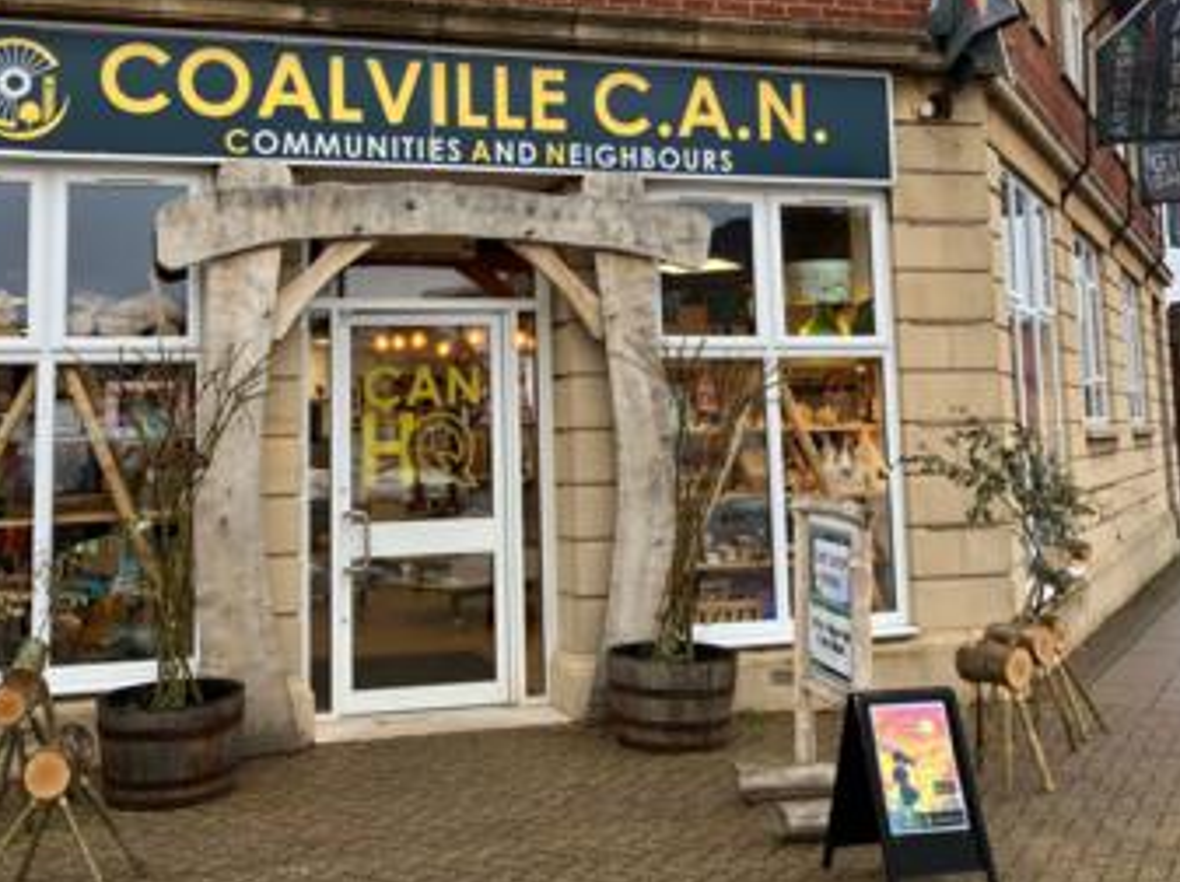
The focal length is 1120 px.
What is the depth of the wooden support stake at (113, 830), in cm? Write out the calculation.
Edge pixels: (77, 775), (143, 876)
True size ≈ 47.0 cm
Size in pixels = √((143 - 77)² + (876 - 775)²) = 121 px
Depth = focal length · true size / size in pixels = 1120 · 47.0 / 121 = 435.0 cm
